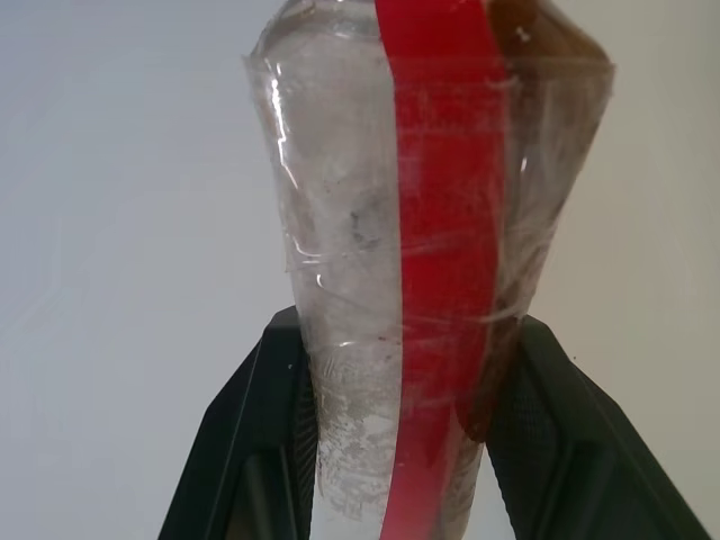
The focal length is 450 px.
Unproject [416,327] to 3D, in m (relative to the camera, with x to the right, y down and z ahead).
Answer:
(0.008, 0.008, 0.065)

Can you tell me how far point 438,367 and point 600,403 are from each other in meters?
0.02

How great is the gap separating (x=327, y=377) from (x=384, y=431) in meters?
0.01

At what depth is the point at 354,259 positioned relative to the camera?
0.211ft

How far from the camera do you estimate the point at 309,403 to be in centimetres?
7.3

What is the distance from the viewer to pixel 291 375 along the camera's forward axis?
0.07 meters

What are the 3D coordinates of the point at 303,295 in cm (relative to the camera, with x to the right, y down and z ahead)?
(-0.9, 0.4, 7.0)

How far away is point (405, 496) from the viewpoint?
0.280 ft

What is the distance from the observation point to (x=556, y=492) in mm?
65

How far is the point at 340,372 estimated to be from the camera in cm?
7.2

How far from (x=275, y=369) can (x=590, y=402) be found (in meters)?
0.05

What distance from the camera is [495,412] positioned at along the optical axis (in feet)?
0.26

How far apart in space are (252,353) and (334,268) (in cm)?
2.0

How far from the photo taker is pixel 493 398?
0.248ft

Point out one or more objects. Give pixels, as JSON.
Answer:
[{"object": "red label strip", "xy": [433, 225]}]
